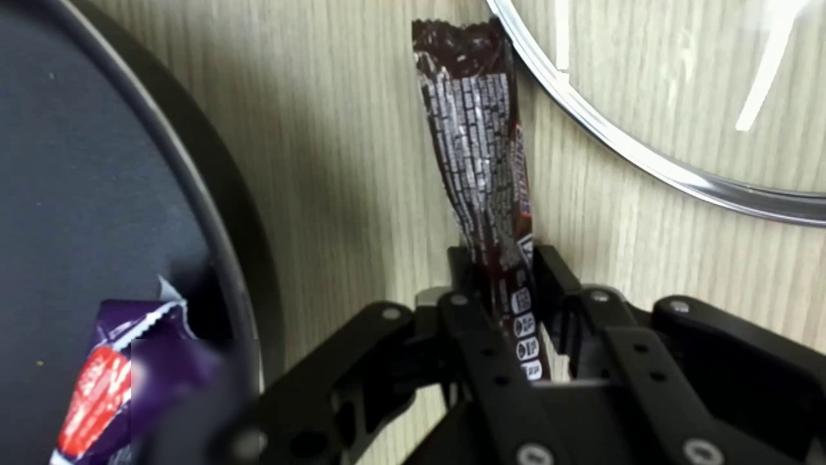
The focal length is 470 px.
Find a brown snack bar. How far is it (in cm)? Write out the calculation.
Location: (477, 161)
Edges: (450, 203), (529, 193)
Apparent span = √((529 - 450)² + (203 - 193)²) = 80 px
Actual span ≈ 2.6 cm
Distance = focal length × actual span / apparent span = 470 × 2.6 / 80 = 15.3 cm
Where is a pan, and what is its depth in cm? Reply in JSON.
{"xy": [97, 181], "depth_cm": 17.9}
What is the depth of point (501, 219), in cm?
14.7
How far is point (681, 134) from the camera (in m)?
0.164
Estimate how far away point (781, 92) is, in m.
0.159
